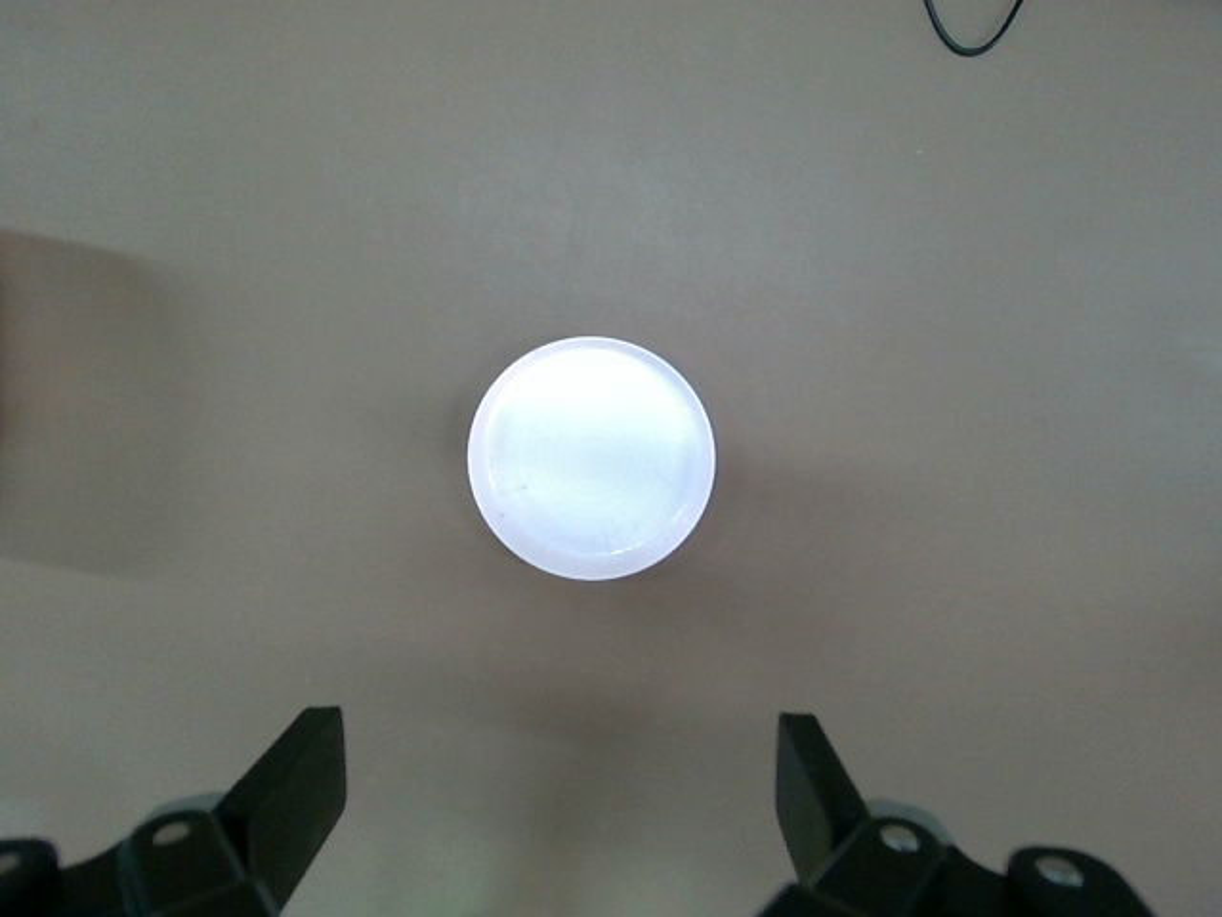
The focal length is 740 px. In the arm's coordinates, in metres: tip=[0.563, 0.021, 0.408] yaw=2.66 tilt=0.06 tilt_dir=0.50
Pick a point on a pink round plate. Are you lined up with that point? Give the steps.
Pink round plate: at (590, 459)
Going straight down, the gripper lands at: (613, 453)
Offset right in the picture ≈ -0.017 m
Offset up in the picture ≈ -0.004 m
Picture right, in the arm's axes = (cos(yaw), sin(yaw)) = (cos(2.66), sin(2.66)) = (-0.886, 0.463)
Picture up, in the arm's axes = (-sin(yaw), cos(yaw)) = (-0.463, -0.886)
Move = offset right × picture right + offset up × picture up = -0.017 × (-0.886, 0.463) + (-0.004) × (-0.463, -0.886) = (0.017, -0.004) m
New position = tip + move = (0.563, 0.021) + (0.017, -0.004) = (0.580, 0.017) m
Distance to move = √(0.017² + (-0.004)²) = 0.017 m
Lined up (within 0.02 m)? 0.017 < 0.02, so yes
